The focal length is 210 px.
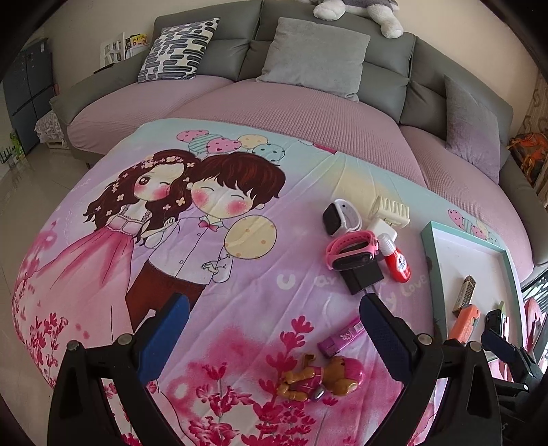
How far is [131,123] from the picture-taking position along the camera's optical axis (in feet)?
1.675

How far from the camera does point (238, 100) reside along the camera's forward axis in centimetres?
52.4

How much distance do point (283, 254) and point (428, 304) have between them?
0.215 metres

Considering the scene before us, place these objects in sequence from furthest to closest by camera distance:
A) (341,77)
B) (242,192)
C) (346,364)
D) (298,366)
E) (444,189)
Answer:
(341,77), (444,189), (242,192), (298,366), (346,364)

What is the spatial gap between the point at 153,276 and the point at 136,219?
0.321 ft

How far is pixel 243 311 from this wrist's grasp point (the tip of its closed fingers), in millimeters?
87

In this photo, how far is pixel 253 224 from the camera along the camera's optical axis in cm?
26.5

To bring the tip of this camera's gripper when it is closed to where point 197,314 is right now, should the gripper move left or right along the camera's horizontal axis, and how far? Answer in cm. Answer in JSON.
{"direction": "left", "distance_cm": 7.6}

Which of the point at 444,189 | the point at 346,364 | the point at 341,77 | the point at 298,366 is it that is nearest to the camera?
the point at 346,364

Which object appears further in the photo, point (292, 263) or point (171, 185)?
point (171, 185)

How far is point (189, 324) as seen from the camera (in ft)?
0.607

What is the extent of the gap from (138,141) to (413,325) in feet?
1.897

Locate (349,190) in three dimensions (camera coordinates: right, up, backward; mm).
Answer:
(123, 74, -319)

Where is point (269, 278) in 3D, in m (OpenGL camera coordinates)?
(-0.004, -0.046, -0.226)

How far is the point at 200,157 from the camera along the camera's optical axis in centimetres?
32.2

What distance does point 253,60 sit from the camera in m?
0.737

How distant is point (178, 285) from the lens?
0.677ft

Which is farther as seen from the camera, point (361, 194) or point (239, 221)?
point (361, 194)

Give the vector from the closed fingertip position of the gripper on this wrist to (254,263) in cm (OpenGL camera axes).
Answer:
(-2.1, 0.4, -10.4)

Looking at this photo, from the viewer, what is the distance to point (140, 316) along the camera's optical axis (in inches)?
7.05

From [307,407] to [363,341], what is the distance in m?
0.093

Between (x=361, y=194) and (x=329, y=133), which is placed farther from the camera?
(x=329, y=133)

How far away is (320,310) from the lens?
0.688 ft

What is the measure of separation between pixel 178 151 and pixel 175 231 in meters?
0.172

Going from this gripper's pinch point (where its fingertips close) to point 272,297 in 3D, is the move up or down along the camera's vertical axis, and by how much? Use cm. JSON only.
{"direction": "down", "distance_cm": 2.9}

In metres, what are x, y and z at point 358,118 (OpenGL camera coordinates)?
(0.261, 0.360, -0.533)

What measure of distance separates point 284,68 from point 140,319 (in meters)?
0.856
